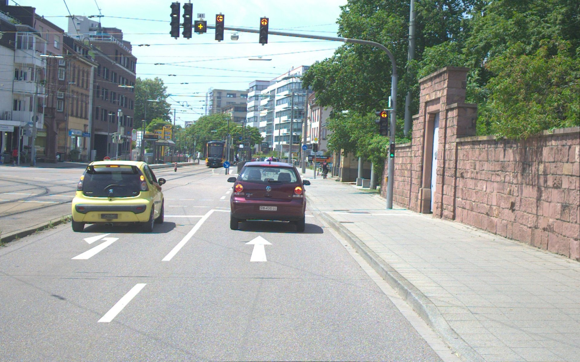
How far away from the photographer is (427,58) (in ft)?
149

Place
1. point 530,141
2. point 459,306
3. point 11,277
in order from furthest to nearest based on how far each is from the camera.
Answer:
point 530,141
point 11,277
point 459,306

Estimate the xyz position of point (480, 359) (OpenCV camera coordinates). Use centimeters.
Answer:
(149, 140, 801)

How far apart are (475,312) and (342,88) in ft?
114

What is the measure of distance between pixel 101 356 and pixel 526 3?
26988mm

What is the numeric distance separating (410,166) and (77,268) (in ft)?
74.4

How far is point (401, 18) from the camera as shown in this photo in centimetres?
4168

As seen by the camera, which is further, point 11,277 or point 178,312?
point 11,277

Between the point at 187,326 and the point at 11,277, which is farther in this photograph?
the point at 11,277

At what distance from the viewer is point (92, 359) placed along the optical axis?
26.0ft

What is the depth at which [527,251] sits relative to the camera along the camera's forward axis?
54.4 feet

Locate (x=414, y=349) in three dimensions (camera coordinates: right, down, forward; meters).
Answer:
(1.04, 1.41, 8.51)

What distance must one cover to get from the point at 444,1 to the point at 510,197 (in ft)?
85.2

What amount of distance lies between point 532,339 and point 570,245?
728 cm

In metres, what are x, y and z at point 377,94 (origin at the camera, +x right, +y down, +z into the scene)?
(4.05, -3.72, 46.67)

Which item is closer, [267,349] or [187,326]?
[267,349]

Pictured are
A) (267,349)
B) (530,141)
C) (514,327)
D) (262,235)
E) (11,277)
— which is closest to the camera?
(267,349)

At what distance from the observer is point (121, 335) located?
29.3 ft

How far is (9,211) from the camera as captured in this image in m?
24.8

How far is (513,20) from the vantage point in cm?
3156

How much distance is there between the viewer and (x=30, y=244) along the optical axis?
701 inches

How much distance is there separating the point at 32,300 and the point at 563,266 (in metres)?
7.30

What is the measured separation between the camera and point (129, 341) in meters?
8.66
